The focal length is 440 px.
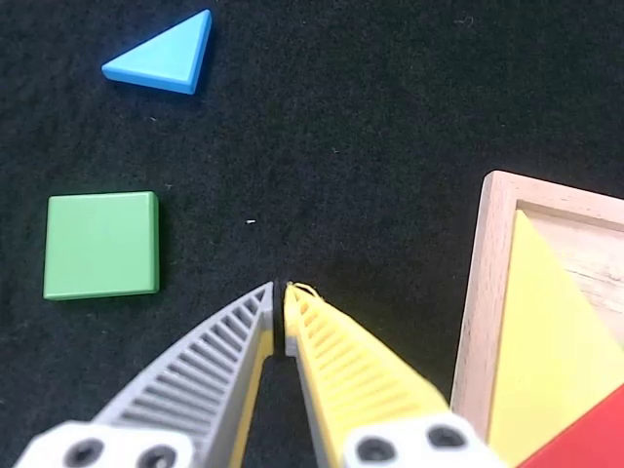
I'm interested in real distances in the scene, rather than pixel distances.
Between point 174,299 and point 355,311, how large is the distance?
0.065 metres

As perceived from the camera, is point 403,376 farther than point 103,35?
No

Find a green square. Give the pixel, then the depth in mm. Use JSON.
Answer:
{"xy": [102, 245], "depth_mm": 151}

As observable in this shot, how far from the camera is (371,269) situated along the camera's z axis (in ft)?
0.535

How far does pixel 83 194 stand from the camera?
163mm

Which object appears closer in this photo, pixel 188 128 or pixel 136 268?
pixel 136 268

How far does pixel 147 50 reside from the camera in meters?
0.172

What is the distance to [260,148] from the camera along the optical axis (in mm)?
172

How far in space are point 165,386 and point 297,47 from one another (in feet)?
0.470

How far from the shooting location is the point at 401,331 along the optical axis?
159mm

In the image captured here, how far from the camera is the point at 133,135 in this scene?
17.0cm

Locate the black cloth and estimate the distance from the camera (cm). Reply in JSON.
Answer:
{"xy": [390, 97], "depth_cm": 18.0}

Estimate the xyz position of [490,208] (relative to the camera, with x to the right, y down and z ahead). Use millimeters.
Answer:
(72, -8, 170)

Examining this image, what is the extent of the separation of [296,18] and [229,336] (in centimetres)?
13.9

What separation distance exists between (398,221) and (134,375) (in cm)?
10.8

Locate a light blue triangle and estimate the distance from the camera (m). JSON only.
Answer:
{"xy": [166, 58], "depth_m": 0.171}

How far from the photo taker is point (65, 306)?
0.505ft

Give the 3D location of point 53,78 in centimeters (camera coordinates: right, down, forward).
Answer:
(-9.7, -5.8, 17.4)

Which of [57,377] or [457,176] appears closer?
[57,377]

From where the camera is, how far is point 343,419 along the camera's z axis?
8.4cm
